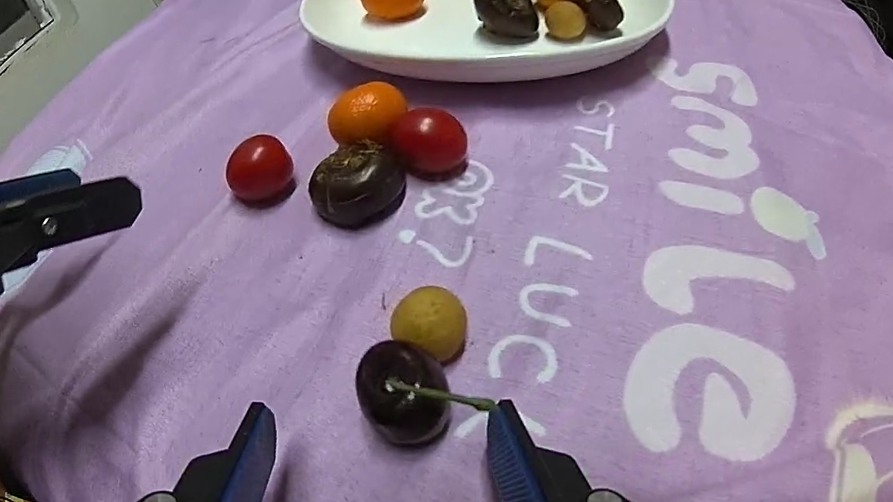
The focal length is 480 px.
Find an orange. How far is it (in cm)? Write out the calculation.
Location: (363, 113)
Endpoints: (328, 113), (407, 110)
Apparent size = sqrt((407 - 328)^2 + (113 - 110)^2) = 79 px
Actual size: about 3.6 cm
Distance from the camera = focal length * actual size / apparent size = 480 * 3.6 / 79 = 21.9 cm
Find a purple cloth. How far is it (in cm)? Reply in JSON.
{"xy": [723, 256], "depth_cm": 15.3}
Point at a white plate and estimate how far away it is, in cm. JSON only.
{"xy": [444, 43], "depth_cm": 26.6}
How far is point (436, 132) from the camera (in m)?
0.193
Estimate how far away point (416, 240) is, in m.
0.191
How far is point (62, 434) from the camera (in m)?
0.162
